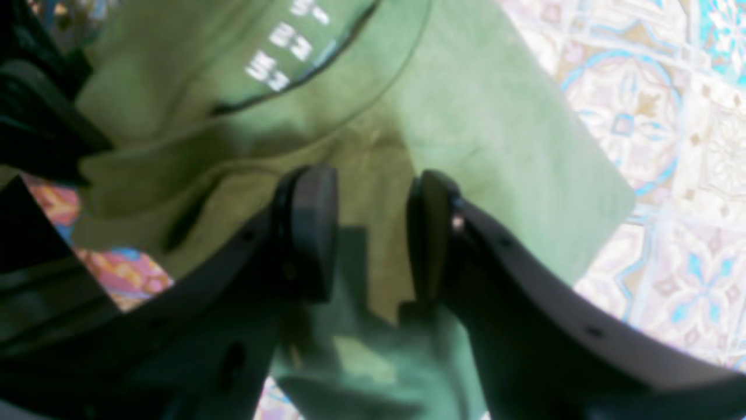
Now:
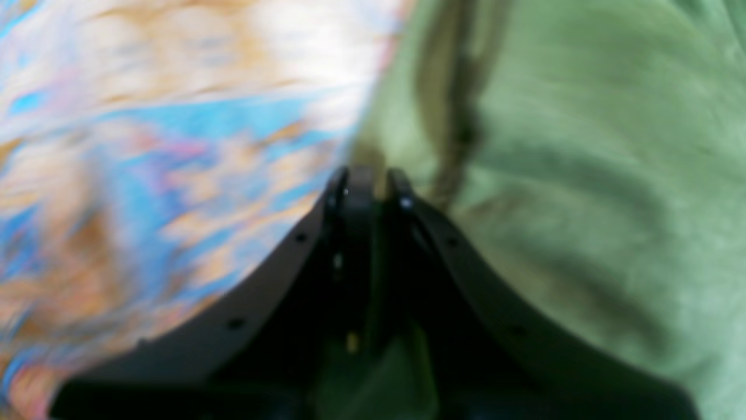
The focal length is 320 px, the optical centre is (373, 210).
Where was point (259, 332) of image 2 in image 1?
on the gripper
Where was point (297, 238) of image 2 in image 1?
on the gripper
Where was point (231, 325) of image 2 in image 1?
on the gripper
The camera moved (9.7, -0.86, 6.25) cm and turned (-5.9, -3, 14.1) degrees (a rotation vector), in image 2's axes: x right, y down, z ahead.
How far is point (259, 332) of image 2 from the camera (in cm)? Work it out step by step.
Same point in image 1: it moves with the camera, so can't triangulate
Estimated depth ≈ 5.5 cm
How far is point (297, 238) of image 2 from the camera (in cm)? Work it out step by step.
Same point in image 1: it moves with the camera, so can't triangulate
Estimated depth ≈ 8.3 cm
